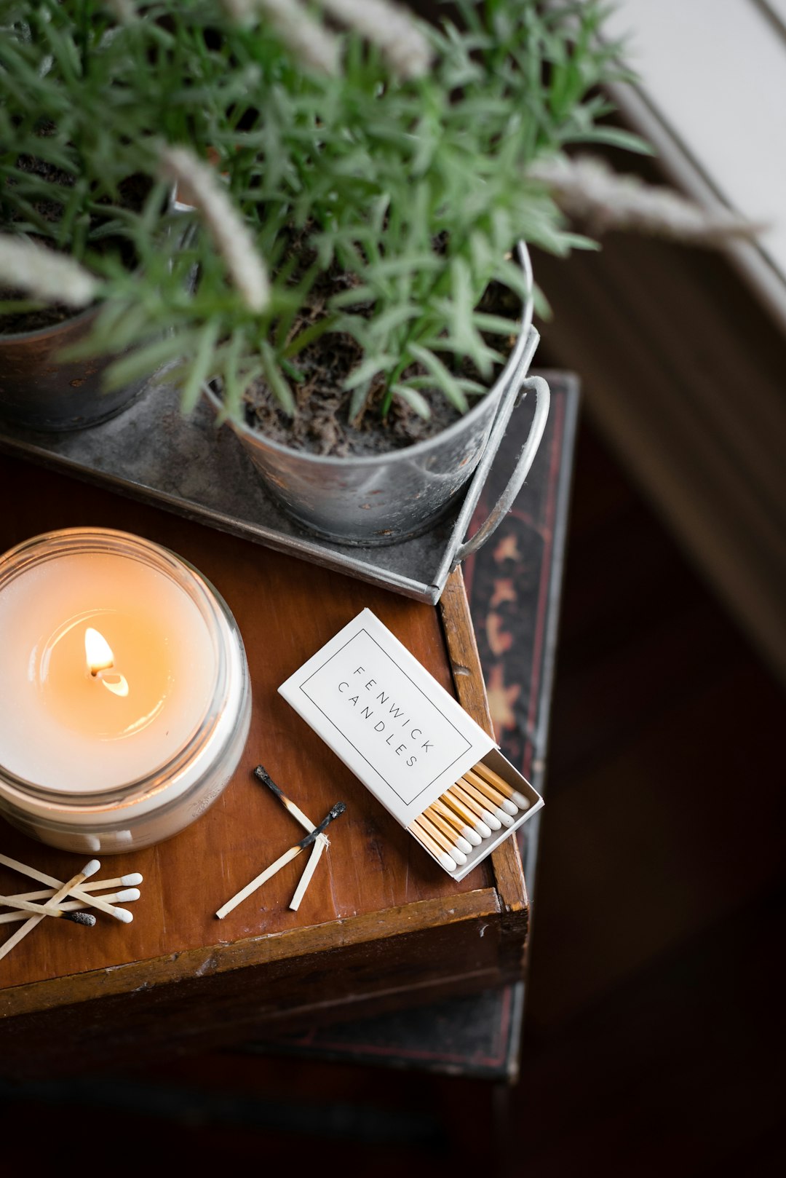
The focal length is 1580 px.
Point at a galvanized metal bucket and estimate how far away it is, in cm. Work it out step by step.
Position in the image: (394, 474)
Endpoints: (287, 514), (523, 379)
Size in pixels = √((523 − 287)² + (514 − 379)²) = 272 px
True size ≈ 8.2 cm
Distance from the camera = focal length × true size / size in pixels = 1580 × 8.2 / 272 = 47.6 cm
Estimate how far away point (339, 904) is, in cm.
52.7
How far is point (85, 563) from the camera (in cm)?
51.0
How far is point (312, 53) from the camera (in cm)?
36.8
